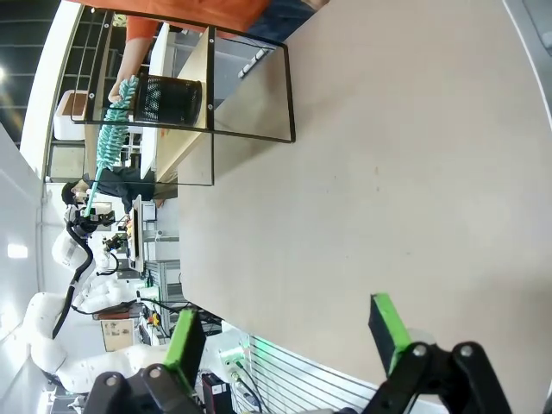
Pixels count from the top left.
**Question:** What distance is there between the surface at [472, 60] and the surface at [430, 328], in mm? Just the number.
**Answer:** 297

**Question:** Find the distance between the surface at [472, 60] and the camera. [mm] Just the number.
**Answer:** 253

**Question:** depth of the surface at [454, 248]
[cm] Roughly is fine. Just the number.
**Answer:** 29

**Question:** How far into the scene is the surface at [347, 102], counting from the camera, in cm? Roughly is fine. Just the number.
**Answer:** 42

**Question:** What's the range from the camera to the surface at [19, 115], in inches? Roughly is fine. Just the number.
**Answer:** 160

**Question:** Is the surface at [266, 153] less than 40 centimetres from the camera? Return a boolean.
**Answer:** false

